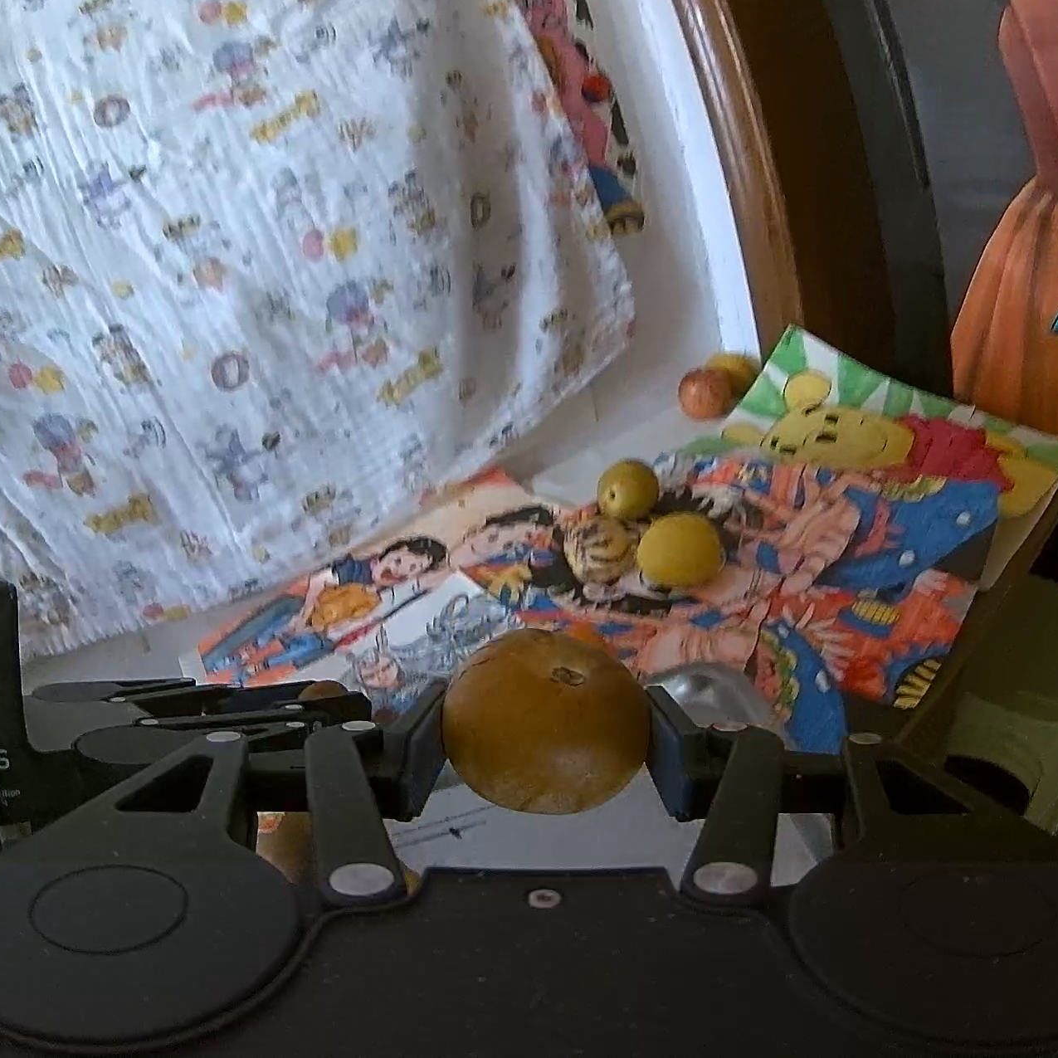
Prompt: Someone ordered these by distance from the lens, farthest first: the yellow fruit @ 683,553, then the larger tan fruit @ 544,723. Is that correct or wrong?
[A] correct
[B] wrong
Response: [A] correct

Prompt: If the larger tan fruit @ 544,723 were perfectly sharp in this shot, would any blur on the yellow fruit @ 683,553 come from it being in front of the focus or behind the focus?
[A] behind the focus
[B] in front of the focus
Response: [A] behind the focus

